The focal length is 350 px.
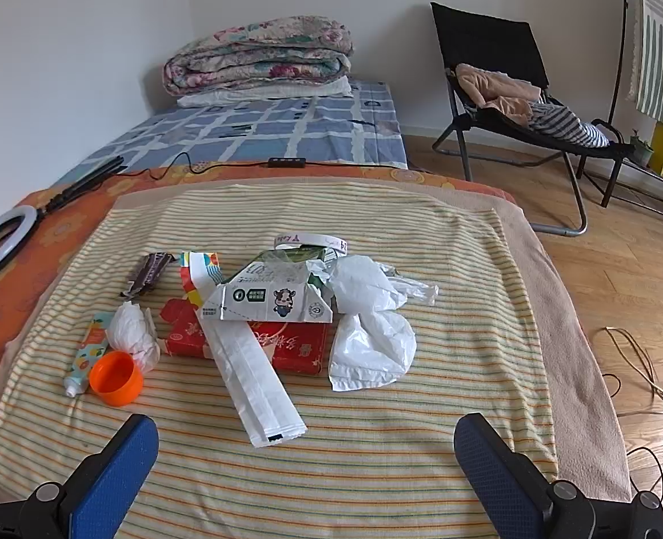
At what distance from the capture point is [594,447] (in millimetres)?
216

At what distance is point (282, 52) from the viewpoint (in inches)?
44.04

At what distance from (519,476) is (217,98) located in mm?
1438

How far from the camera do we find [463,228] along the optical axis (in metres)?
0.441

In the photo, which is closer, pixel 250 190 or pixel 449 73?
pixel 250 190

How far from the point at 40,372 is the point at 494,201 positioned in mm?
648

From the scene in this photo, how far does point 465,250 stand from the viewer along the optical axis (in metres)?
0.403

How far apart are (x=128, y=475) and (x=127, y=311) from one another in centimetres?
24.7

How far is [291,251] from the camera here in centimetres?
33.4

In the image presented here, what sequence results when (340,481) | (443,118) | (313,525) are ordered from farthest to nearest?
(443,118) → (340,481) → (313,525)

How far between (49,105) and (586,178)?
2.366 meters

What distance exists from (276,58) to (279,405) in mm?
1281

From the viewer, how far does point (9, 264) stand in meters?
0.437

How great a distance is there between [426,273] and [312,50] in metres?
1.111

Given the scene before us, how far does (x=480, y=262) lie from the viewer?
0.395 m

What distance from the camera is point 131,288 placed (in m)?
0.339

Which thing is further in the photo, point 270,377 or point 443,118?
point 443,118

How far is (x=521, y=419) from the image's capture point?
237 millimetres

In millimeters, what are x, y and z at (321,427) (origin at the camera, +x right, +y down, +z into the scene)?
(-6, 115, 239)

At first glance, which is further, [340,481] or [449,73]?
[449,73]

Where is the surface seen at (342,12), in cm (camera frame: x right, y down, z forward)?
(7.7, -127.1, 139.4)

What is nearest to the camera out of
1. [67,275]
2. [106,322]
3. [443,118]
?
[106,322]

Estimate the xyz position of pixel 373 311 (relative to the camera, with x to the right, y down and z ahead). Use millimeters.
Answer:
(33, 33, 272)
